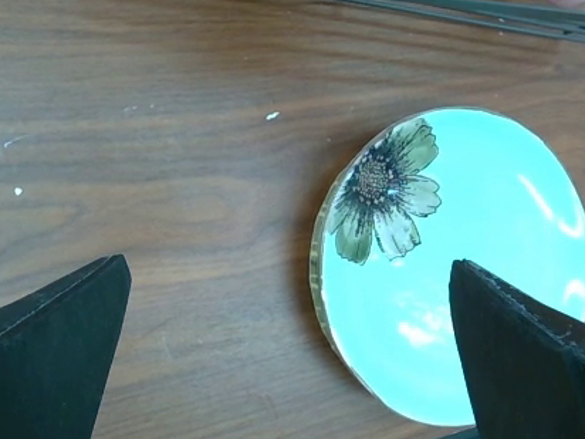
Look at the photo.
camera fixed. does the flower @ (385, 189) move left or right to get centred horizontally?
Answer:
left
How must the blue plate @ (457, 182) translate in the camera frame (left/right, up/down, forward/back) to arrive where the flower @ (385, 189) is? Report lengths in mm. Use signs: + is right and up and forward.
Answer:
-51, -4, -21
